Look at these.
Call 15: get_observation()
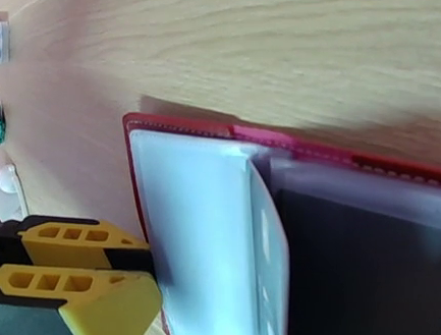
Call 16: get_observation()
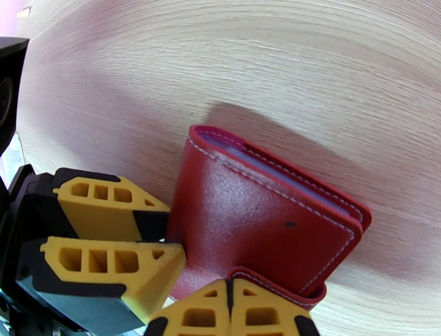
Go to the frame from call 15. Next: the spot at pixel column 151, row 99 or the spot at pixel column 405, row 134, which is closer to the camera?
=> The spot at pixel column 405, row 134.
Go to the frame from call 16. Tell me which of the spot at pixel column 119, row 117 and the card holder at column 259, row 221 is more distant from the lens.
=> The spot at pixel column 119, row 117.
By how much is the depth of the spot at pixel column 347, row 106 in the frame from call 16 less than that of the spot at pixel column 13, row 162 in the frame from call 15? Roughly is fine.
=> 15 inches.
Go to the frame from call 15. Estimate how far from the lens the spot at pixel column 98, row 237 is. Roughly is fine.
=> 7 inches.
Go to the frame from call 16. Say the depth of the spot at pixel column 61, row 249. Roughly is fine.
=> 3 inches.
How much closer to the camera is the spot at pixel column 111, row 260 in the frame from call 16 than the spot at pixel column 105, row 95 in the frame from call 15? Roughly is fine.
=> 5 inches.
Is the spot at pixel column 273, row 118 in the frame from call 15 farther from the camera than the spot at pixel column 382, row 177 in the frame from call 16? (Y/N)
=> Y.
